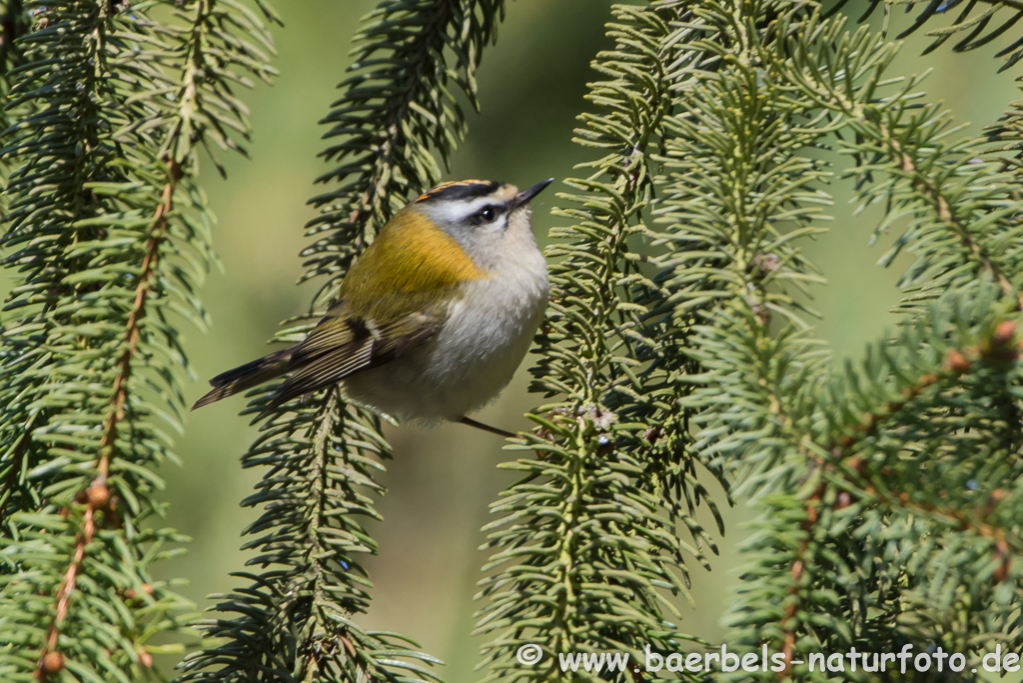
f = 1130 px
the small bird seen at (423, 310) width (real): 4.9 cm
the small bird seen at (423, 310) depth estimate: 23.9 cm
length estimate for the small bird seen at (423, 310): 8.8 cm
